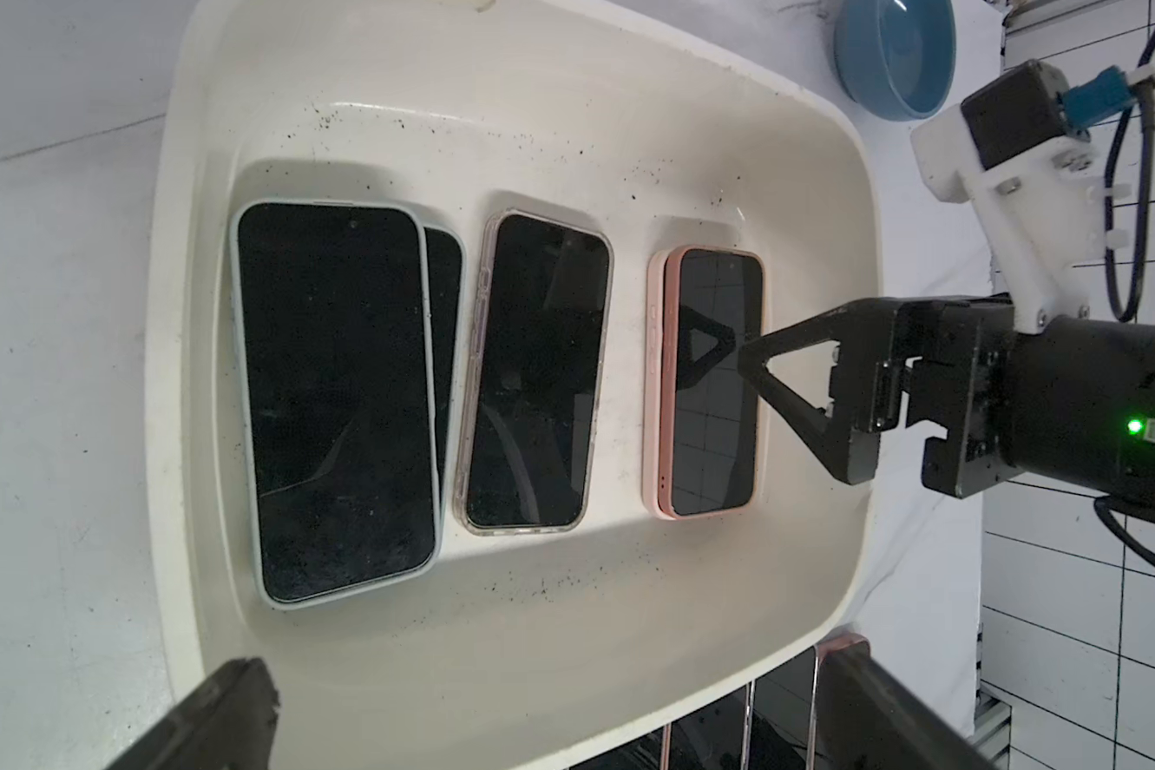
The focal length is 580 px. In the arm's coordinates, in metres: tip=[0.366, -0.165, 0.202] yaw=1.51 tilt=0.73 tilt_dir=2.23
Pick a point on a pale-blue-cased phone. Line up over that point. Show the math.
Pale-blue-cased phone: at (339, 401)
Spot straight below the gripper: (295, 479)
Error right in the picture ≈ 0.017 m
Error up in the picture ≈ 0.028 m
Picture right, in the arm's axes = (cos(yaw), sin(yaw)) = (cos(1.51), sin(1.51)) = (0.061, 0.998)
Picture up, in the arm's axes = (-sin(yaw), cos(yaw)) = (-0.998, 0.061)
Move = error right × picture right + error up × picture up = 0.017 × (0.061, 0.998) + 0.028 × (-0.998, 0.061) = (-0.027, 0.019) m
Goal = tip + move = (0.366, -0.165) + (-0.027, 0.019) = (0.339, -0.146) m
Length of the move = √((-0.027)² + 0.019²) = 0.033 m
Already lined up (within 0.02 m)? 0.033 ≥ 0.02, so no
